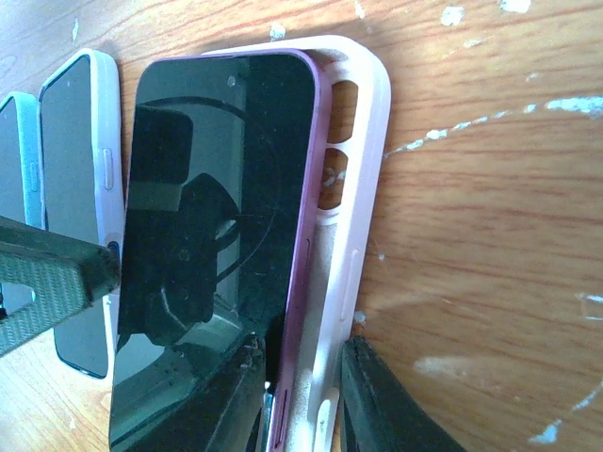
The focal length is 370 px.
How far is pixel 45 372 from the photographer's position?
241mm

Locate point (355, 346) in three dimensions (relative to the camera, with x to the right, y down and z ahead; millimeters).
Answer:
(12, 28, 84)

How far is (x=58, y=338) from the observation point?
0.192 m

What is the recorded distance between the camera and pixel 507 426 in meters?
0.076

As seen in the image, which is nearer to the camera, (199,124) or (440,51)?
(440,51)

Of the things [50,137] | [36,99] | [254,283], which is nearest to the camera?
[254,283]

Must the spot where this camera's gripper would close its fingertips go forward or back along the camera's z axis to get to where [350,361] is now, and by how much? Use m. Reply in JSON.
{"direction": "back", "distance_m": 0.017}

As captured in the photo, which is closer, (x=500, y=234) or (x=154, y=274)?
(x=500, y=234)

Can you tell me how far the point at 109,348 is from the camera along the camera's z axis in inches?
6.11

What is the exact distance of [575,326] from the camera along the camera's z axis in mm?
69

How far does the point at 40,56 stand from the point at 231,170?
0.213 m

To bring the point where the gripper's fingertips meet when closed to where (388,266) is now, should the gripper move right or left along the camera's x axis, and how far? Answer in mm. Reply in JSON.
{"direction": "right", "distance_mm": 20}

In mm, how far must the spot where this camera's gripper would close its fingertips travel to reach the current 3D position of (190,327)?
37

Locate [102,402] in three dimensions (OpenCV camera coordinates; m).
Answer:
(-0.104, 0.093, 0.191)

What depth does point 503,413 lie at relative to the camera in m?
0.076

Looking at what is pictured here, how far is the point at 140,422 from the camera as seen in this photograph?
0.400 feet

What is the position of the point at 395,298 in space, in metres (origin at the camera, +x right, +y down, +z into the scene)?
(0.023, 0.018, 0.090)

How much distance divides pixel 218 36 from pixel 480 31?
8.7 cm

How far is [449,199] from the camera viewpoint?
8.2 cm

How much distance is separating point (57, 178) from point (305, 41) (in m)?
0.153

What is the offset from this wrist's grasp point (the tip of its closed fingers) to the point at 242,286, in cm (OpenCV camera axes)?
(-1.7, -1.6, 0.3)

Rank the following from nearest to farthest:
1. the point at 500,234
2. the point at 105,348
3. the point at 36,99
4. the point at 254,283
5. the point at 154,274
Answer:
the point at 500,234, the point at 254,283, the point at 154,274, the point at 105,348, the point at 36,99

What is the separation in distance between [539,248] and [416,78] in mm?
45

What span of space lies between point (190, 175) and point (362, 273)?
0.057 meters

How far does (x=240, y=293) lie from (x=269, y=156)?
37 millimetres

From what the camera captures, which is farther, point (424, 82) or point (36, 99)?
point (36, 99)

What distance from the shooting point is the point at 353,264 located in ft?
0.292
